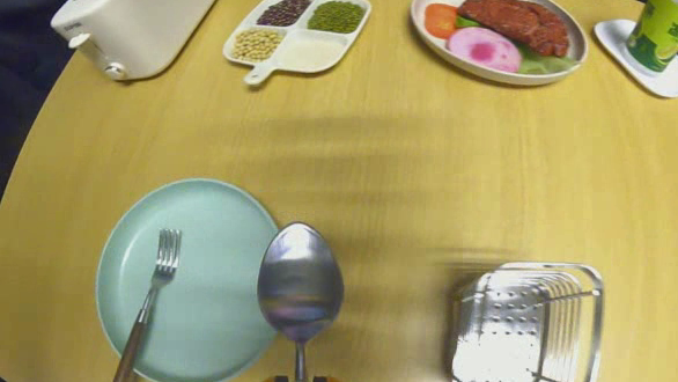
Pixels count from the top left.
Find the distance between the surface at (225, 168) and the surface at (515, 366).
335 mm.
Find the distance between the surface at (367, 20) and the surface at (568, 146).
288 mm.
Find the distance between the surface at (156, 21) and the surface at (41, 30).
616 mm.
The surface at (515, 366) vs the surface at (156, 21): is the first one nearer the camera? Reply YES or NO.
YES.
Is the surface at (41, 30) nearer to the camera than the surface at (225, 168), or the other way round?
The surface at (225, 168).
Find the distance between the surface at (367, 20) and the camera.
432 mm.
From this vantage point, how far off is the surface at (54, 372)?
295 mm.
